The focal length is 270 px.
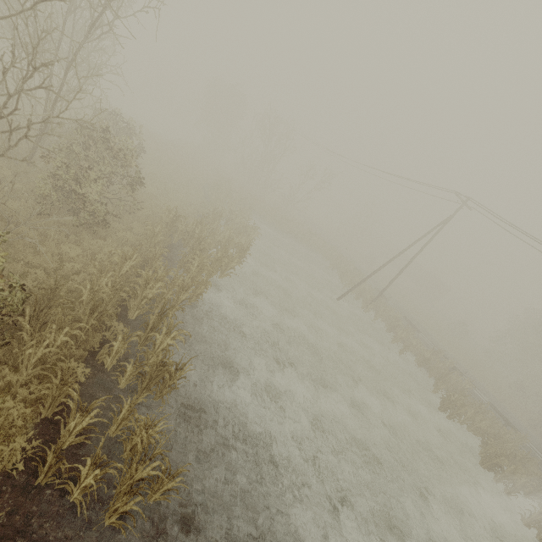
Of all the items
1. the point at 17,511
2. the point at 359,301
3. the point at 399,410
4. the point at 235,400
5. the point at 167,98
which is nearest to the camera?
the point at 17,511

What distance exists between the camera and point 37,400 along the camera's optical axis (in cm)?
577

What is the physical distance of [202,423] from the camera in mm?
7590

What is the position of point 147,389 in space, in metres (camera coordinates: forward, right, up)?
(6.96, -3.17, -3.03)

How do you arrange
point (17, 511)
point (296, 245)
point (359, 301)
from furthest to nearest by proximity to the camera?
1. point (296, 245)
2. point (359, 301)
3. point (17, 511)

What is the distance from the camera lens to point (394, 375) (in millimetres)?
18375

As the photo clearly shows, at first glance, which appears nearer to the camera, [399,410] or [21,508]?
[21,508]

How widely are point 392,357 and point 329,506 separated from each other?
48.9ft

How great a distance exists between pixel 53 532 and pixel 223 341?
6.73m

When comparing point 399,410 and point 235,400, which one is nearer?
point 235,400

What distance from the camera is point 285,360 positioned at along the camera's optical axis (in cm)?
1244

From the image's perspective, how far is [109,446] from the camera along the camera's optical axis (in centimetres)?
589

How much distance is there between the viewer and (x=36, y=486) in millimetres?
4793

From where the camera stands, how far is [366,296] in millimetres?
27125

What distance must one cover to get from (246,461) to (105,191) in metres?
11.5

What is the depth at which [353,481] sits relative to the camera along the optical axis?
363 inches

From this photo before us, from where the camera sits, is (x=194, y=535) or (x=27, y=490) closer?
(x=27, y=490)
